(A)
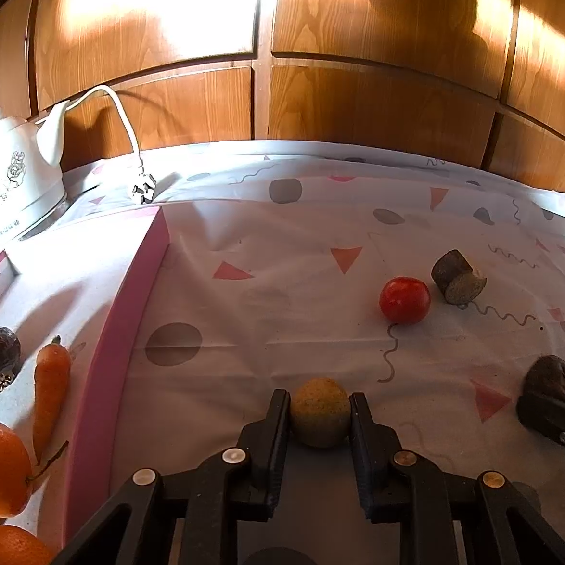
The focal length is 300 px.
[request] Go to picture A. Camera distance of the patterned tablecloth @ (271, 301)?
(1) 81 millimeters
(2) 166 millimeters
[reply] (2)
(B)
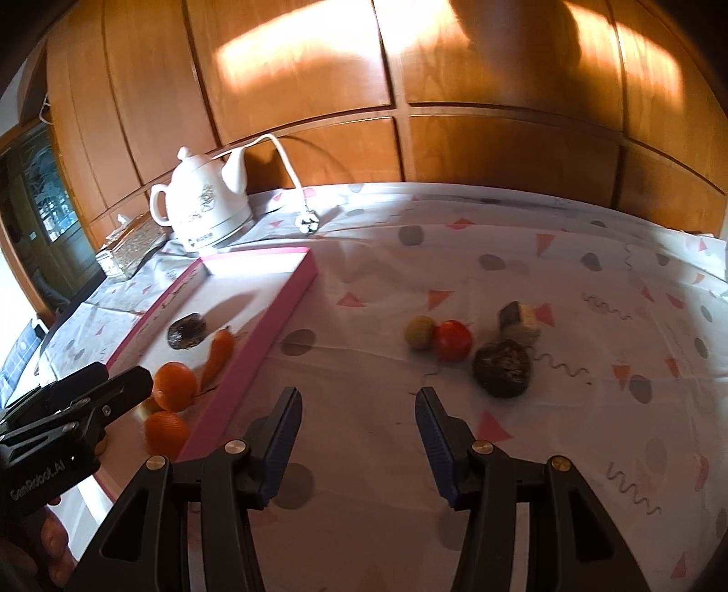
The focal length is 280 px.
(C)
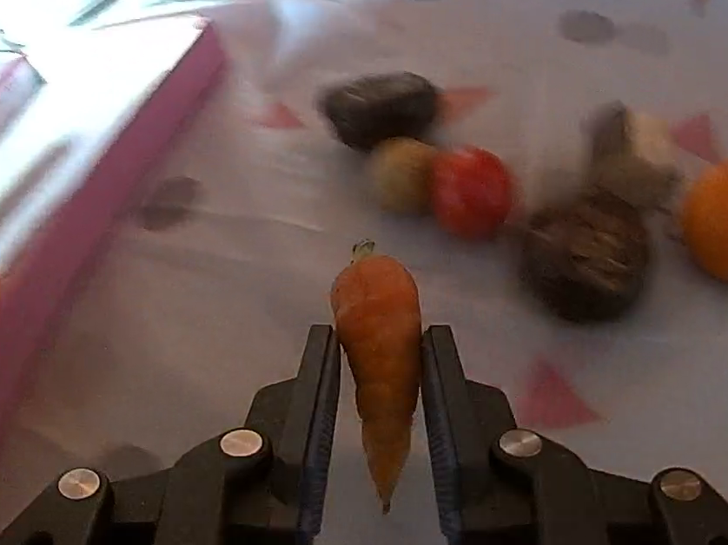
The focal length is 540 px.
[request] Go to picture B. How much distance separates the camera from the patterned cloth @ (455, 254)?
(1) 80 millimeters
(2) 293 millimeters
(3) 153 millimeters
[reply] (2)
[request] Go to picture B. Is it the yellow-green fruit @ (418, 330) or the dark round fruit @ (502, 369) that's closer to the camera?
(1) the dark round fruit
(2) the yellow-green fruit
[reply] (1)
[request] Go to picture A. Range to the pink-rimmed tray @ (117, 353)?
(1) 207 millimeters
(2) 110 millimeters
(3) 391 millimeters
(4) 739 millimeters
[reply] (2)
